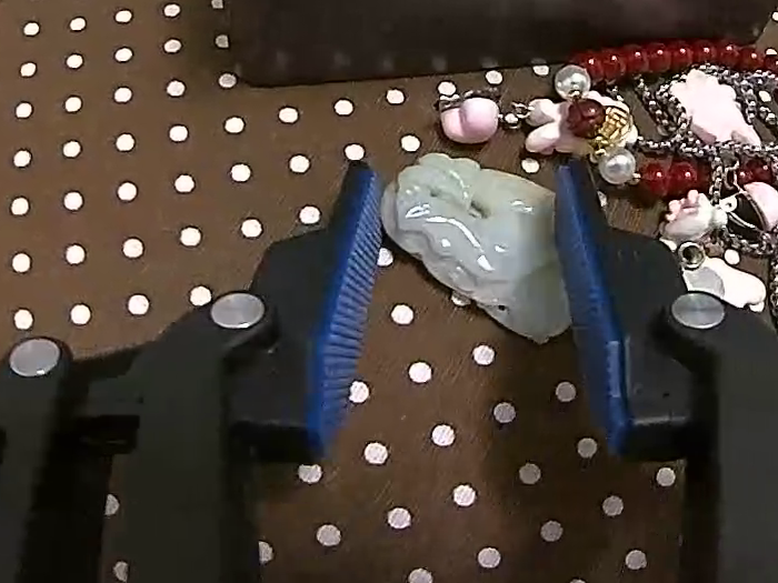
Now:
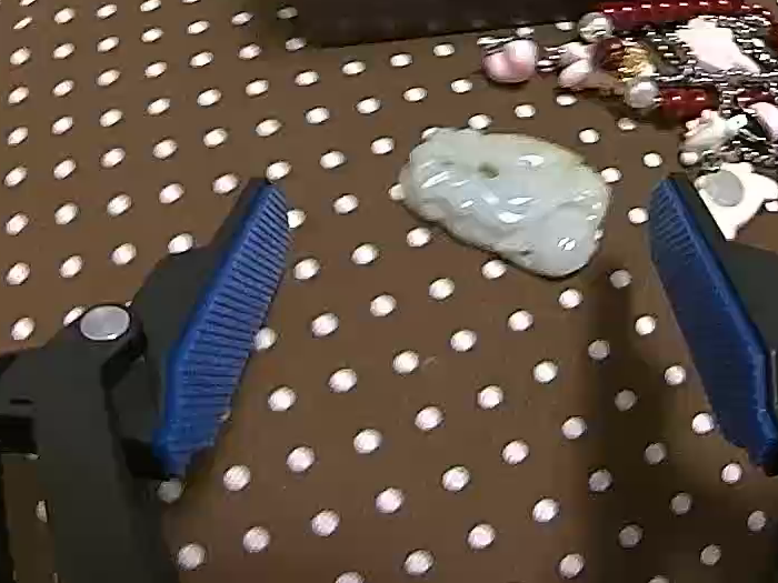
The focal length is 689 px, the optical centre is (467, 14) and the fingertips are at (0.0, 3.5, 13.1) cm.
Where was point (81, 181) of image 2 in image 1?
out of view
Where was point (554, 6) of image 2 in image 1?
[530, 48]
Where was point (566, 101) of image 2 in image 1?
[531, 168]
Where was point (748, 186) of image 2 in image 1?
[730, 285]
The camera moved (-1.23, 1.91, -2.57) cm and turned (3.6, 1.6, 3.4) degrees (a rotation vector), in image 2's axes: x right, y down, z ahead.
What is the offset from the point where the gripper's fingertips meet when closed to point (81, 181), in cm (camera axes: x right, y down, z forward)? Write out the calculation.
In image 1: out of view, so can't triangulate
Estimated depth ≈ 12.4 cm
Right of the camera ≈ -8.0 cm
Down from the camera ≈ 3.5 cm
From the fingertips = (right, down, depth) − fingertips = (-8.0, 3.5, 12.4) − (0.0, 3.5, 13.1) = (-8.0, 0.0, -0.7) cm
If I closed now, would that point be between the fingertips? no
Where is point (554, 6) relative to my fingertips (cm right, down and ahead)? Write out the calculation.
In image 1: (530, 48)
Lens distortion: small
Corrected for the turn = (530, 48) rotated by (-3.6, -1.6, -3.4) degrees = (514, 88)
Parallax in y = 88 − 6 = 82 px
Pixels from centre = 88 − 14 = 74 px
Depth = (focal length × move down − pixels from centre × move ahead) / parallax = (689 × 1.91 − 74 × (-2.57)) / 82 = (1315.99 − (-190.18)) / 82 = 1506.17 / 82 = 18.4 cm
Right of the camera = (x − centre x) × depth / focal length = (554 − 467) × 18.4 / 689 = 2.3 cm
Down from the camera = (y − centre y) × depth / focal length = (6 − 14) × 18.4 / 689 = -0.2 cm
From the fingertips = (right, down, depth) − fingertips = (2.3, -0.2, 18.4) − (0.0, 3.5, 13.1) = (2.3, -3.7, 5.3) cm
If I closed now, would that point be between the fingertips? no
